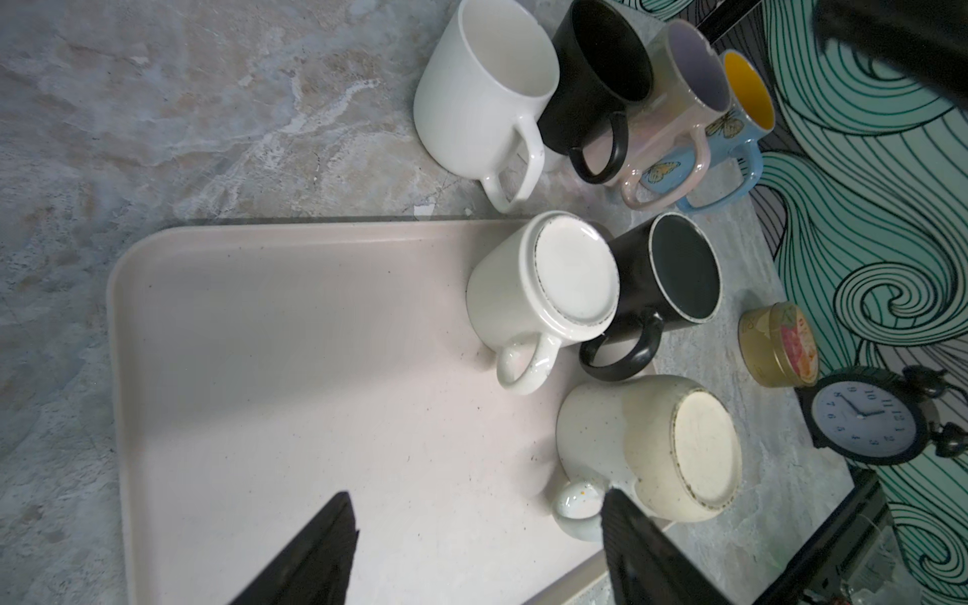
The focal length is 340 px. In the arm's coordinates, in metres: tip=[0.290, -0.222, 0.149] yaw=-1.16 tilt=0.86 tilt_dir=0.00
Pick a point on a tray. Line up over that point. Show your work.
Tray: pixel (304, 364)
Spot straight below the gripper: (380, 462)
Gap right in the picture ≈ -0.050 m
Gap up in the picture ≈ 0.055 m
Picture right, in the arm's axes = (cos(yaw), sin(yaw)) = (cos(-1.16), sin(-1.16)) = (0.399, -0.917)
Picture up, in the arm's axes = (-sin(yaw), cos(yaw)) = (0.917, 0.399)
Move = gap right * picture right + gap up * picture up = -0.050 * (0.399, -0.917) + 0.055 * (0.917, 0.399) = (0.030, 0.068) m
Goal = tip + move = (0.290, -0.222) + (0.030, 0.068) = (0.320, -0.154) m
Length of the move = sqrt(0.030^2 + 0.068^2) = 0.074 m
Lined up before moving (within 0.02 m)? 0.074 >= 0.02, so no
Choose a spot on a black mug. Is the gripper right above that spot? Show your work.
Black mug: pixel (670, 280)
Spot straight below the gripper: (380, 462)
Gap right in the picture ≈ 0.167 m
Gap up in the picture ≈ 0.107 m
Picture right, in the arm's axes = (cos(yaw), sin(yaw)) = (cos(-1.16), sin(-1.16)) = (0.399, -0.917)
Picture up, in the arm's axes = (-sin(yaw), cos(yaw)) = (0.917, 0.399)
Move = gap right * picture right + gap up * picture up = 0.167 * (0.399, -0.917) + 0.107 * (0.917, 0.399) = (0.165, -0.110) m
Goal = tip + move = (0.290, -0.222) + (0.165, -0.110) = (0.455, -0.332) m
Length of the move = sqrt(0.165^2 + (-0.110)^2) = 0.198 m
Lined up (within 0.02 m)? 0.198 >= 0.02, so no
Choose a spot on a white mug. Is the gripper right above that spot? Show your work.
White mug: pixel (489, 80)
Spot straight below the gripper: (380, 462)
Gap right in the picture ≈ 0.034 m
Gap up in the picture ≈ 0.215 m
Picture right, in the arm's axes = (cos(yaw), sin(yaw)) = (cos(-1.16), sin(-1.16)) = (0.399, -0.917)
Picture up, in the arm's axes = (-sin(yaw), cos(yaw)) = (0.917, 0.399)
Move = gap right * picture right + gap up * picture up = 0.034 * (0.399, -0.917) + 0.215 * (0.917, 0.399) = (0.211, 0.055) m
Goal = tip + move = (0.290, -0.222) + (0.211, 0.055) = (0.501, -0.167) m
Length of the move = sqrt(0.211^2 + 0.055^2) = 0.218 m
Lined up (within 0.02 m)? 0.218 >= 0.02, so no
